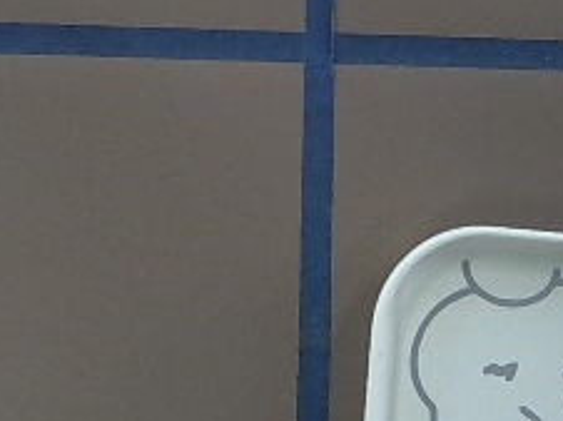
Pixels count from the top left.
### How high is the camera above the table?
36.9 cm

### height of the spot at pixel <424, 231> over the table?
0.0 cm

